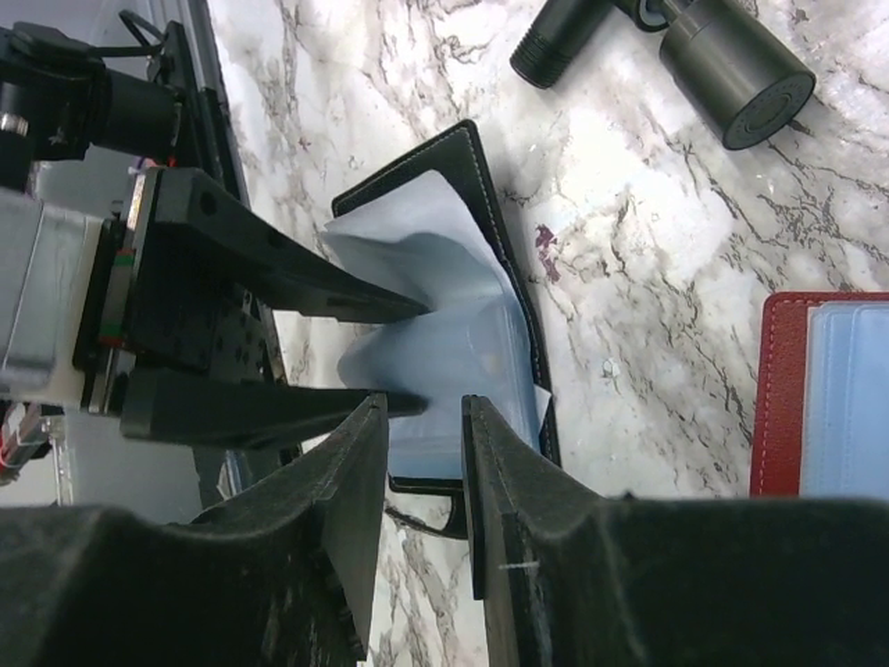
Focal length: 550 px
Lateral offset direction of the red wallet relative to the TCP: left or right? right
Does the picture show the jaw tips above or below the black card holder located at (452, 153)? below
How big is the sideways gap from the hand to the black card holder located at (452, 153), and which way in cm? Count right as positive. +0.8
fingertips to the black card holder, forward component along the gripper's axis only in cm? 13.4
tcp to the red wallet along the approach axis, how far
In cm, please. 2.8
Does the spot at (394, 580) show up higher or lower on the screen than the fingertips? lower
